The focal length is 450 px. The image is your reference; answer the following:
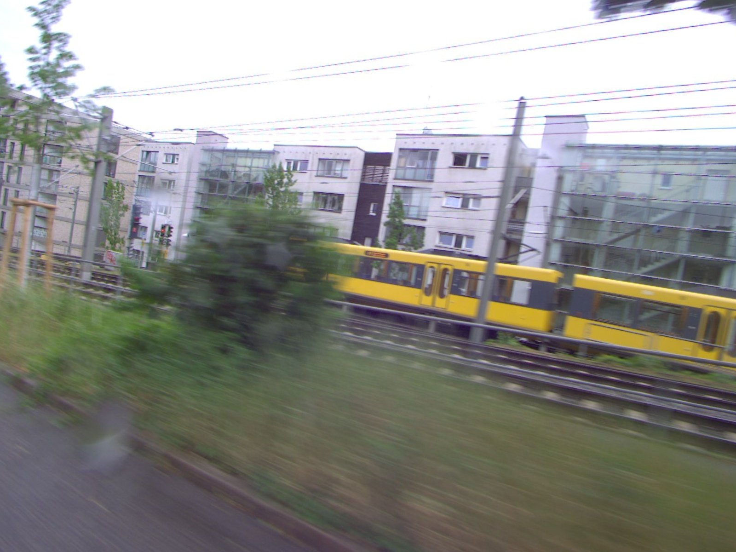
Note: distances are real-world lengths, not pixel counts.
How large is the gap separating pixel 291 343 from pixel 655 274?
1159 inches

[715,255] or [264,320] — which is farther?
[715,255]

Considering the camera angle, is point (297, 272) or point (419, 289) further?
point (419, 289)

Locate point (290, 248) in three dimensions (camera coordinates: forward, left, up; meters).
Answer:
(4.14, 0.70, 0.24)

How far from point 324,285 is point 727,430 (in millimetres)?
6647

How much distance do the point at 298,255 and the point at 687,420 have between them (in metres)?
6.67

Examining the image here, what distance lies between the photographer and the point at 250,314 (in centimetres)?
408

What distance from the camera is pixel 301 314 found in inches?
168

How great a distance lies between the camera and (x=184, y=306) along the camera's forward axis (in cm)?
424

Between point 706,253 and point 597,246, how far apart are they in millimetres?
5218

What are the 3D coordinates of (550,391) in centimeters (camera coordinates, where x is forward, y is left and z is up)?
(809, -330, -200)

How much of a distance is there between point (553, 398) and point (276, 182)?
36.6m

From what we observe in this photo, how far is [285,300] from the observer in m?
4.82

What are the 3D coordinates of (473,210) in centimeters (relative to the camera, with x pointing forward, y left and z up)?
(3092, -713, 427)

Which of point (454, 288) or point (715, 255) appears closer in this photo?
point (454, 288)

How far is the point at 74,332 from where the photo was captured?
5.69m

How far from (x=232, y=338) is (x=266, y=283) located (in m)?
0.56

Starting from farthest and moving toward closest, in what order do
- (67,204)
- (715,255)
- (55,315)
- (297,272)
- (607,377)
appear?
(67,204) → (715,255) → (607,377) → (55,315) → (297,272)

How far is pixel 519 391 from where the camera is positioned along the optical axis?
7.87 metres

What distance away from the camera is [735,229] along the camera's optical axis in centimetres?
2326

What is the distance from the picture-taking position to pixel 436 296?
21718 millimetres

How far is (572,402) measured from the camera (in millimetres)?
7510

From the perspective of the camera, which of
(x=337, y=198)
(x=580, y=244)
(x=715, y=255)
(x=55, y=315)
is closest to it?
(x=55, y=315)
